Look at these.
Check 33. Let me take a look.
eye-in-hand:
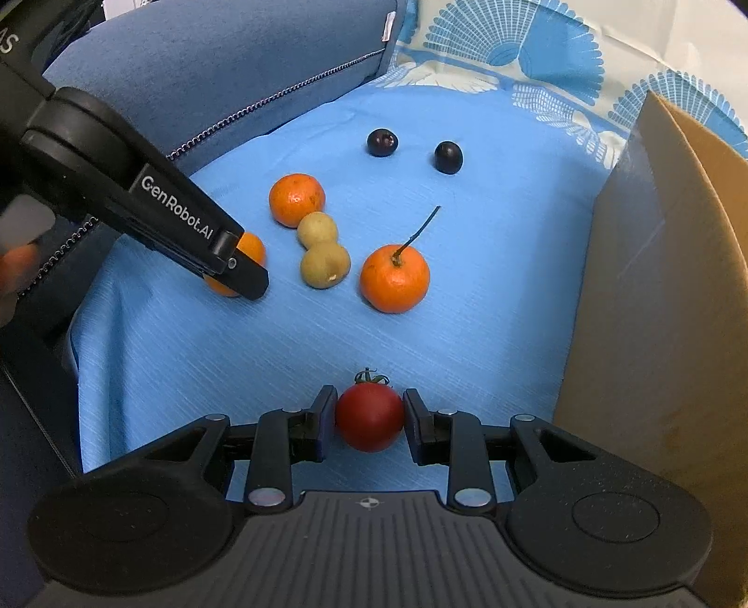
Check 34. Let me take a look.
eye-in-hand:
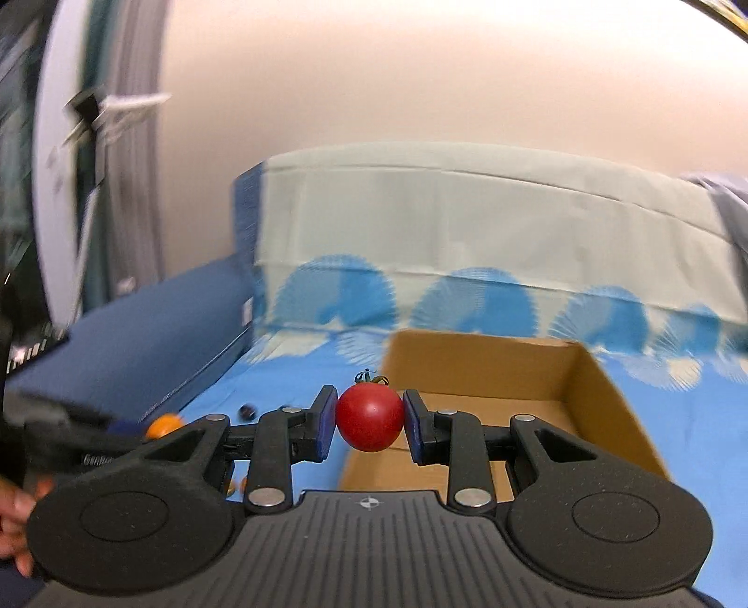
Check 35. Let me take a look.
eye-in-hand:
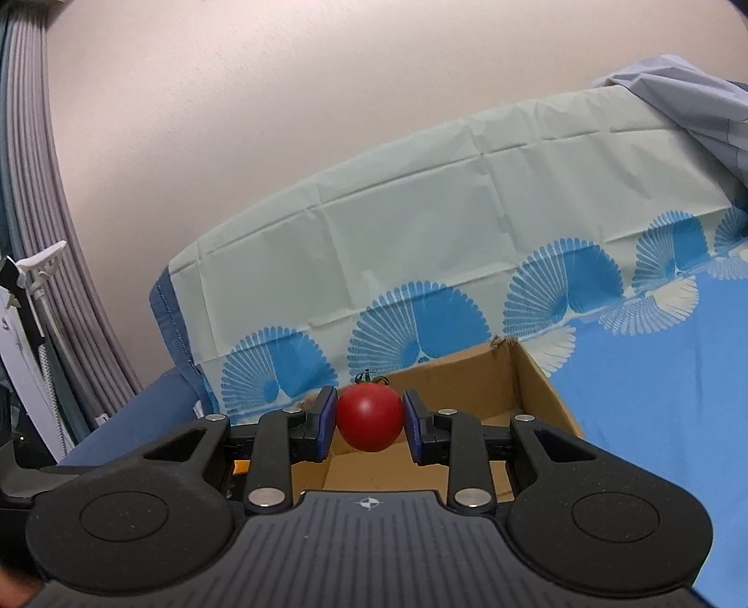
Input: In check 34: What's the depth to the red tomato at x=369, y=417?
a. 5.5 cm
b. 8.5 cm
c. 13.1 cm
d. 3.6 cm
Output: c. 13.1 cm
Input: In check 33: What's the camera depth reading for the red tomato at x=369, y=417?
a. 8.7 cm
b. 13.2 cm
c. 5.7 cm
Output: b. 13.2 cm
